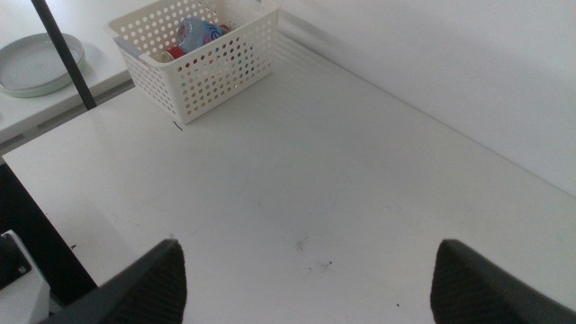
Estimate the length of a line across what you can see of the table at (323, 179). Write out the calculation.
Real span ≈ 86.7 cm
Edges: (20, 179), (539, 179)
Span in the image = 539 − 20 = 519 px
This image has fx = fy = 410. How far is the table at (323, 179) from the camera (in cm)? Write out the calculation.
Depth = focal length × real span / span in the image = 410 × 86.7 / 519 = 68.5 cm
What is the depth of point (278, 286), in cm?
55.8
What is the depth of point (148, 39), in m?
0.767
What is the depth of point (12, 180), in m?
0.674
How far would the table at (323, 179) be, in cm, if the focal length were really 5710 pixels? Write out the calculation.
Depth = focal length × real span / span in the image = 5710 × 86.7 / 519 = 953.9 cm
